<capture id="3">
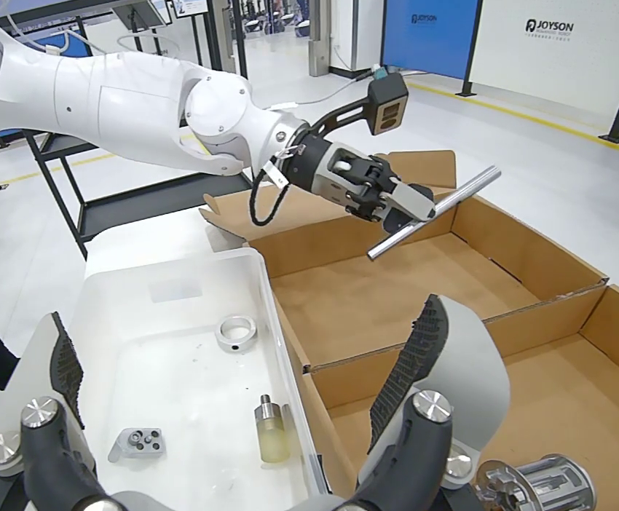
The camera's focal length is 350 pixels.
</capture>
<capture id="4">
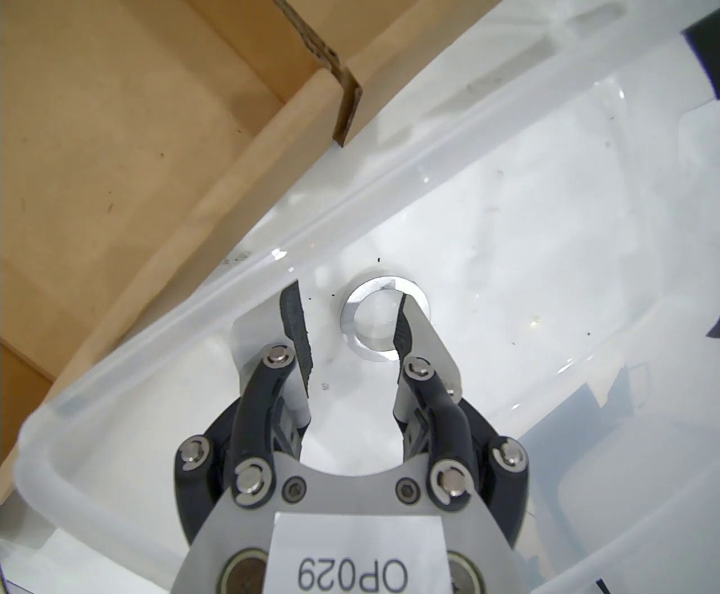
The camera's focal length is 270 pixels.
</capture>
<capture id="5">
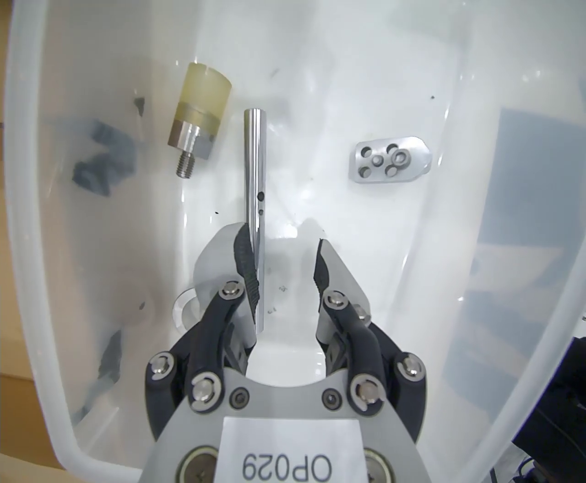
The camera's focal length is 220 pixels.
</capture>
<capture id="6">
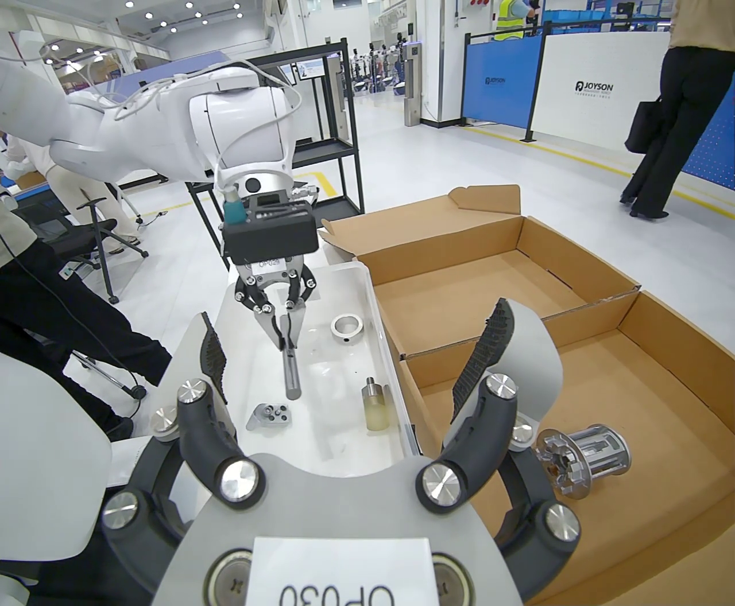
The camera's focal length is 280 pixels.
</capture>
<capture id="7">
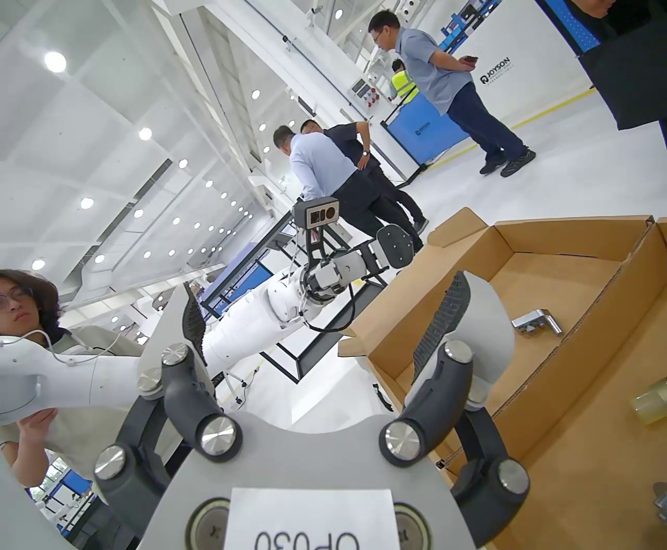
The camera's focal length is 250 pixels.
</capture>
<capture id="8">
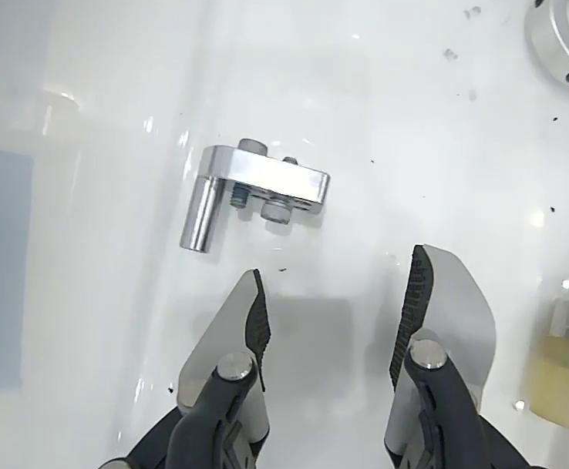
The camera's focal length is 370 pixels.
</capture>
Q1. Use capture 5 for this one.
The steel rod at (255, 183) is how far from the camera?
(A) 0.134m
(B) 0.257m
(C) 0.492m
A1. (A) 0.134m

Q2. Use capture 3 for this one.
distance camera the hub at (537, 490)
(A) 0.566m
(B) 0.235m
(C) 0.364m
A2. (B) 0.235m

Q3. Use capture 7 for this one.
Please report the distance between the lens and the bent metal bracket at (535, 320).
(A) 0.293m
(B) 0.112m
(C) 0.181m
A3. (A) 0.293m

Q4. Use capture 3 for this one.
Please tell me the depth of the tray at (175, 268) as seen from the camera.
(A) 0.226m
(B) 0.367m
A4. (B) 0.367m

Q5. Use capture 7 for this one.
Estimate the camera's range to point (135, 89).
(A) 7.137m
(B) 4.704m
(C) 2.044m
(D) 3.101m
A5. (D) 3.101m

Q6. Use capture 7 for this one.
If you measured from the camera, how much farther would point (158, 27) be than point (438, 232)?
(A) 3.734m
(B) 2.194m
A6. (B) 2.194m

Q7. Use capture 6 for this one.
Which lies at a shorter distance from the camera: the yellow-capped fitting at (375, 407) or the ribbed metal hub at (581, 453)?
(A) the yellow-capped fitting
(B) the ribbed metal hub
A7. (B) the ribbed metal hub

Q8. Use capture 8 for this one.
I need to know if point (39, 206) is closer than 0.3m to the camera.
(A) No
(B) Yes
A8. (B) Yes

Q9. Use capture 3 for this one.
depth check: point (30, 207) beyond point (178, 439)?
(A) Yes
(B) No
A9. (A) Yes

